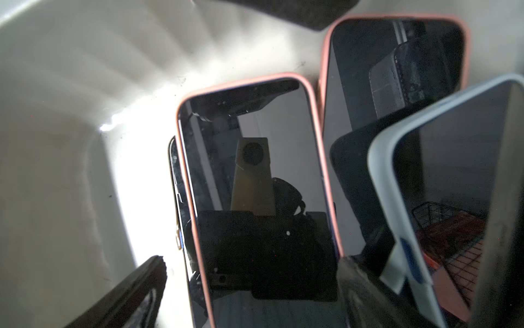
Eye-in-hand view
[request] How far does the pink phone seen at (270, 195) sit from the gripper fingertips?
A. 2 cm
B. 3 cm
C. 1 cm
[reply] B.
